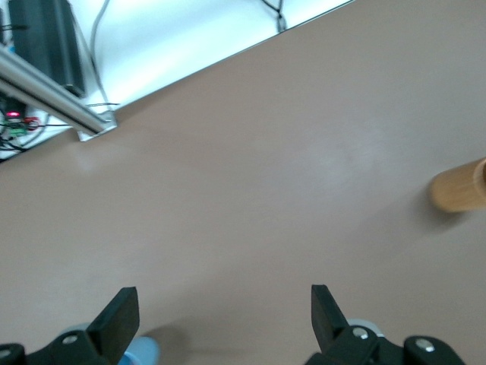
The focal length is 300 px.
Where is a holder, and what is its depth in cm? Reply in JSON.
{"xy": [459, 186], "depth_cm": 48.9}
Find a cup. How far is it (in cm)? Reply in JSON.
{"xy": [140, 353], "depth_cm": 47.8}
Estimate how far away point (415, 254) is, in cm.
54.0
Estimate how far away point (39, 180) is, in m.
0.617
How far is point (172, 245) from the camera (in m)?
0.575
